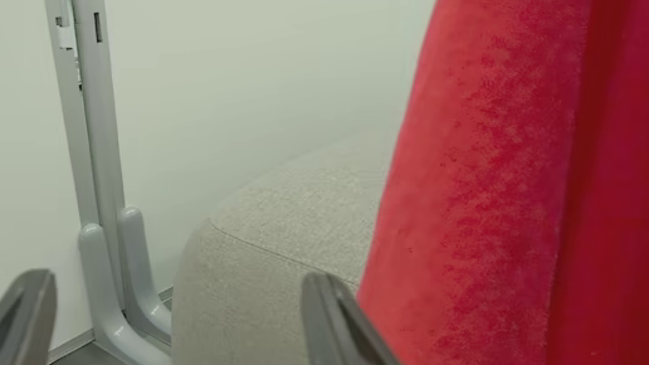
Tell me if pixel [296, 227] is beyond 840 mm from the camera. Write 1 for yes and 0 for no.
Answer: 0
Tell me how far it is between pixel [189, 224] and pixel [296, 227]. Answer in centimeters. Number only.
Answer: 42.4
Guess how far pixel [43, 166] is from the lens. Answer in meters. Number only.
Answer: 0.697
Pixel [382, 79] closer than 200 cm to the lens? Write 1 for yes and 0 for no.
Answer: 1
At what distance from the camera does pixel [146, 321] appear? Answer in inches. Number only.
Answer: 33.1
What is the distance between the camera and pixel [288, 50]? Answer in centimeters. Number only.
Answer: 103.8
